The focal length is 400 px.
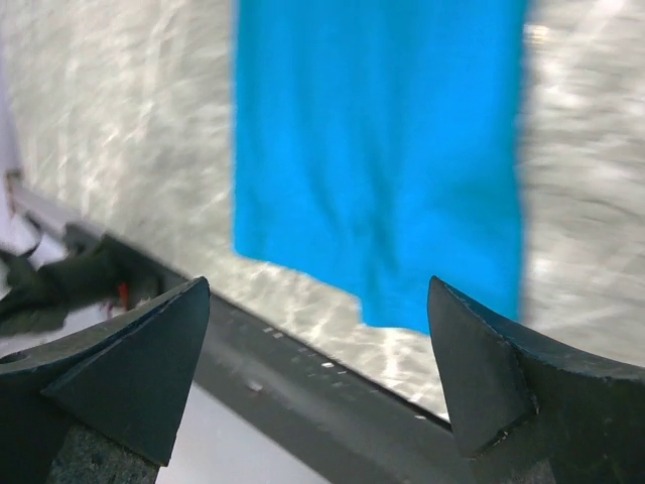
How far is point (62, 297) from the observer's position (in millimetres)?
405

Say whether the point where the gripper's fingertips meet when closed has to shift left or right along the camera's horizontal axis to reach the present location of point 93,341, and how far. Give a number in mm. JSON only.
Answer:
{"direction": "left", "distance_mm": 47}

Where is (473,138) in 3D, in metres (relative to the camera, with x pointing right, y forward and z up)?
(0.075, 0.207, 0.053)

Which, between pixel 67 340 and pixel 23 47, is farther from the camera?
pixel 23 47

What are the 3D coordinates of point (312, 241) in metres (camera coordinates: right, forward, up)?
(-0.013, 0.285, -0.001)

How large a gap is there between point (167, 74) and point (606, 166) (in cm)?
32.5

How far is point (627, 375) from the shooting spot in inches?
2.38

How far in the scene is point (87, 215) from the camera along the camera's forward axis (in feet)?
1.593

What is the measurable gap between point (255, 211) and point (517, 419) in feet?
0.857

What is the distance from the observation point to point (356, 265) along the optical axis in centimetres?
26.6

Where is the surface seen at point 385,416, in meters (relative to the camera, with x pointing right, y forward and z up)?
(0.040, 0.289, -0.130)

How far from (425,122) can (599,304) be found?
128 mm

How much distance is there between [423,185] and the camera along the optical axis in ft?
0.750

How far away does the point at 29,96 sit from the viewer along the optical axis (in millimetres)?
493

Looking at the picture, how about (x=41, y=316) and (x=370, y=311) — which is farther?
(x=41, y=316)

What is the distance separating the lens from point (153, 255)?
421mm

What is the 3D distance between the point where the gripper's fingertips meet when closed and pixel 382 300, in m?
0.116

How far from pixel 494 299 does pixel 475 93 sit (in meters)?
0.112

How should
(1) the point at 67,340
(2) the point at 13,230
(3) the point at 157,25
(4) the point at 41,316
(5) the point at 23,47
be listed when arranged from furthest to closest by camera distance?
(2) the point at 13,230
(5) the point at 23,47
(4) the point at 41,316
(3) the point at 157,25
(1) the point at 67,340

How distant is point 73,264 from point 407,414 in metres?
0.377

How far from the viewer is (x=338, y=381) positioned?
1.011 feet

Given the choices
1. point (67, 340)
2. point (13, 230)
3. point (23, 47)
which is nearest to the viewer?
point (67, 340)

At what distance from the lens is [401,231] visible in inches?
9.59

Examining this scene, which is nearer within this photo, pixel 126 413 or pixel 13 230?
pixel 126 413

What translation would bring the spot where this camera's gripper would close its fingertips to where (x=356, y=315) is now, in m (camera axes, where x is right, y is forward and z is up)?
(0.024, 0.134, -0.035)

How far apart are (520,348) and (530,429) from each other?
0.054 ft

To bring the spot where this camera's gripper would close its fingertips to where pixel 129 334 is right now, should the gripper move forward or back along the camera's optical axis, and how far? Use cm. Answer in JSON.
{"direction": "back", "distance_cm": 5.7}
